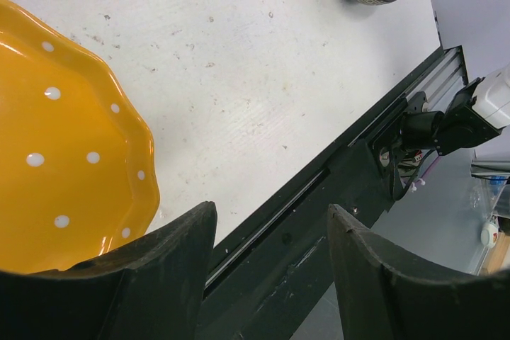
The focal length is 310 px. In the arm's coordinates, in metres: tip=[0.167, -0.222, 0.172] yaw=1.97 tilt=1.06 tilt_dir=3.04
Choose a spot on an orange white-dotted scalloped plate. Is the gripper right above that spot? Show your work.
Orange white-dotted scalloped plate: pixel (71, 188)
Where the gripper would land: (157, 189)
Gap right in the picture ≈ -0.069 m
Gap up in the picture ≈ 0.005 m
Picture right, in the arm's axes = (cos(yaw), sin(yaw)) = (cos(1.97), sin(1.97)) = (-0.389, 0.921)
Picture up, in the arm's axes = (-sin(yaw), cos(yaw)) = (-0.921, -0.389)
Move = gap right * picture right + gap up * picture up = -0.069 * (-0.389, 0.921) + 0.005 * (-0.921, -0.389) = (0.022, -0.065) m
New position = tip + move = (0.167, -0.222) + (0.022, -0.065) = (0.189, -0.287) m
Length of the move = sqrt(0.022^2 + (-0.065)^2) = 0.069 m
Lined up (within 0.02 m)? 0.069 >= 0.02, so no
